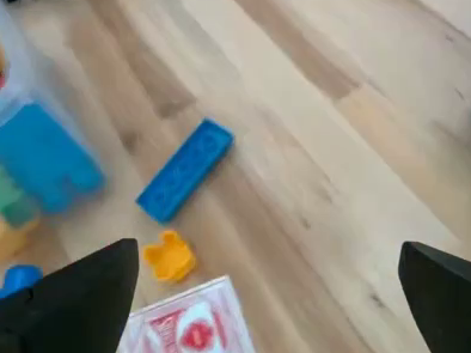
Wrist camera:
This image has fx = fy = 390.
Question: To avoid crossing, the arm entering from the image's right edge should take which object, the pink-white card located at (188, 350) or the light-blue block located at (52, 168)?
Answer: the pink-white card

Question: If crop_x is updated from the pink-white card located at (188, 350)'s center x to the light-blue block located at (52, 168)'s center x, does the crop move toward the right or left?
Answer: left

